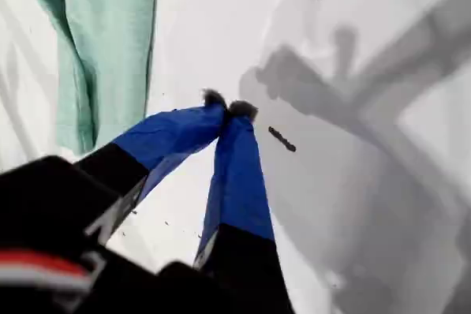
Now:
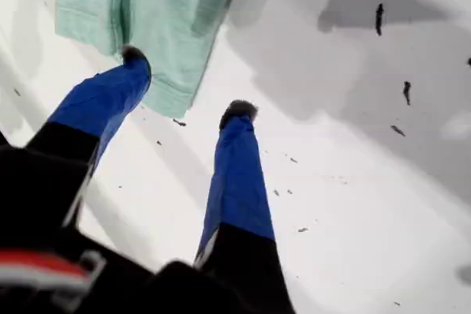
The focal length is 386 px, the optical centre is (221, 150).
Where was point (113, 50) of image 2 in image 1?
[81, 150]
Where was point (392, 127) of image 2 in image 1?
hidden
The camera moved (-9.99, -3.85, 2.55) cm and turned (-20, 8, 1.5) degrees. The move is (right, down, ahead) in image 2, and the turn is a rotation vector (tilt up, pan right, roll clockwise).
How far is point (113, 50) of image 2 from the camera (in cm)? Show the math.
Match in image 1: (81, 150)
Lens distortion: small
Without the rotation = (81, 150) rotated by (20, -8, -1.5) degrees = (2, 10)
Disparity in x = 2 - 113 = -111 px
Pixels from centre = 2 - 221 = -219 px
Depth = (focal length · move right - pixels from centre · move ahead) / disparity = (386 · (-9.99) - (-219) · 2.55) / (-111) = (-3856.14 - (-558.45)) / (-111) = -3297.69 / (-111) = 29.7 cm
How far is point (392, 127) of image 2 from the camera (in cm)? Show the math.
Match in image 1: hidden, so can't triangulate
Depth ≈ 18.2 cm
